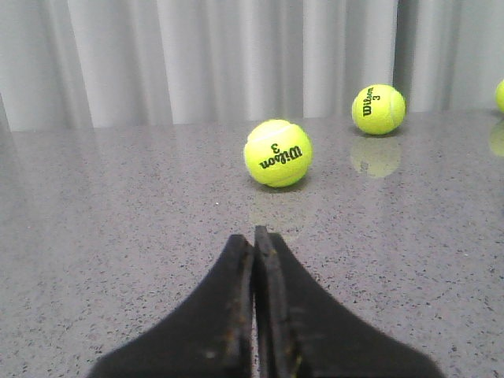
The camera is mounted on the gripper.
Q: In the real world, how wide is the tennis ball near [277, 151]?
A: About 6.5cm, judging by the image.
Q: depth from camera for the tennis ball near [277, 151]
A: I'd say 36.0cm.
